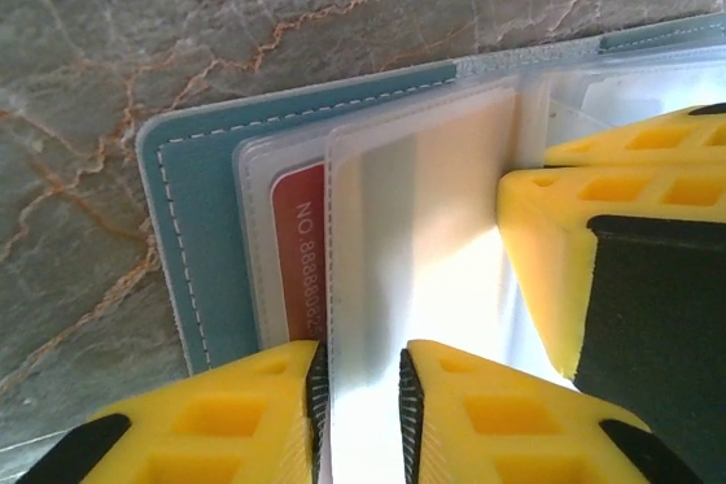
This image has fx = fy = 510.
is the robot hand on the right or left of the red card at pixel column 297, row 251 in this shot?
right
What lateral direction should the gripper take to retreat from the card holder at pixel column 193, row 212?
right
